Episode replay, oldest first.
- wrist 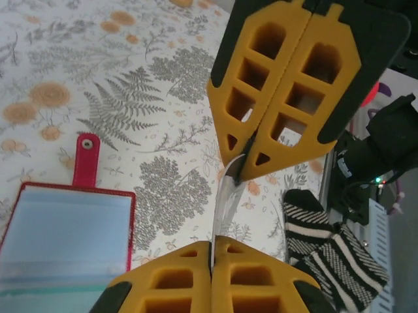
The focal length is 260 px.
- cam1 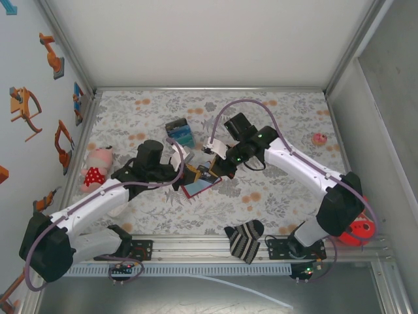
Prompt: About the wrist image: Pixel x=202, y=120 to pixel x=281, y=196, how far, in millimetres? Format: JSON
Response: {"answer_mm": 157}

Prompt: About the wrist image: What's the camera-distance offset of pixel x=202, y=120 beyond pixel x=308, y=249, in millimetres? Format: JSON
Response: {"answer_mm": 63}

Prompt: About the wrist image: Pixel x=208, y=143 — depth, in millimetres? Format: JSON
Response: {"answer_mm": 358}

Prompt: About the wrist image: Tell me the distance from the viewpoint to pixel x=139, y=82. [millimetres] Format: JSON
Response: {"answer_mm": 372}

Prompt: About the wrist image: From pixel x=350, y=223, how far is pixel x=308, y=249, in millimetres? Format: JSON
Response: {"answer_mm": 111}

